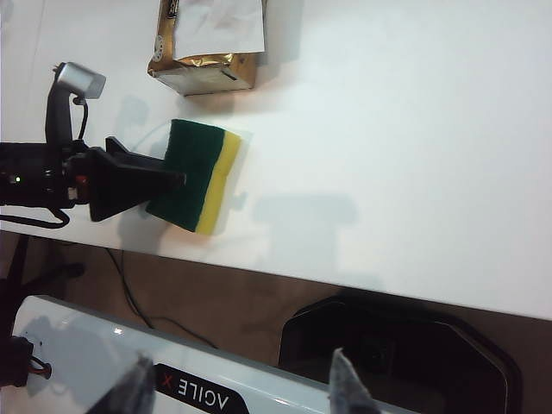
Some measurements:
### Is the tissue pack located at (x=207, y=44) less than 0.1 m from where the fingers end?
no

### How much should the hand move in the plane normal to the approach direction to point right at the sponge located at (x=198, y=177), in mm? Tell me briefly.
Shift 75 mm left and 90 mm down.

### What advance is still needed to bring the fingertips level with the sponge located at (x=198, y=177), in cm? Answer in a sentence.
Projected onto the approach axis, the distance from the fingertips to the sponge located at (x=198, y=177) comes to 26.9 cm.

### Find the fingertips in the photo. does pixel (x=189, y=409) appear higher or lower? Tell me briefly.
Pixel (x=189, y=409) is lower in the photo.

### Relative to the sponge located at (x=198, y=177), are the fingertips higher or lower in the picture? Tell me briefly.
In the picture, the fingertips appear lower than the sponge located at (x=198, y=177).

